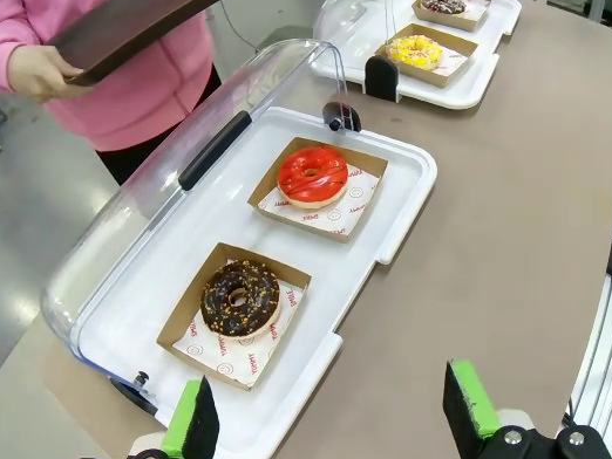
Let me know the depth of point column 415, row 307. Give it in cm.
45.7 cm, roughly.
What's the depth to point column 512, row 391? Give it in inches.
About 15.1 in.
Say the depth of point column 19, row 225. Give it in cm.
Somewhere near 198.7 cm.
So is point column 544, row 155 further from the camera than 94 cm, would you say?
Nope.
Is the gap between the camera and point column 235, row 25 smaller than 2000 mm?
Nope.
